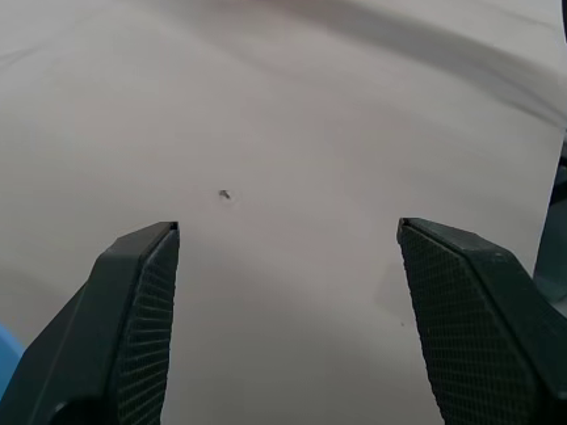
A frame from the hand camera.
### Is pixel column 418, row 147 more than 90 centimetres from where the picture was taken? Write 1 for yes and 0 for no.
0

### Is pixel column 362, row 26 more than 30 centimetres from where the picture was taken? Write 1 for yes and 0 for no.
1

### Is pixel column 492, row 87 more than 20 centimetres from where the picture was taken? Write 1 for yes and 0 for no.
1

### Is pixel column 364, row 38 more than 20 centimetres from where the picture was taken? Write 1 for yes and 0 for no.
1

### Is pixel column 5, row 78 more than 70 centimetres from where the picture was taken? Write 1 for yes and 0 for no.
0

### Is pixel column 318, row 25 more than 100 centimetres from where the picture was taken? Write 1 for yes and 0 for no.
0

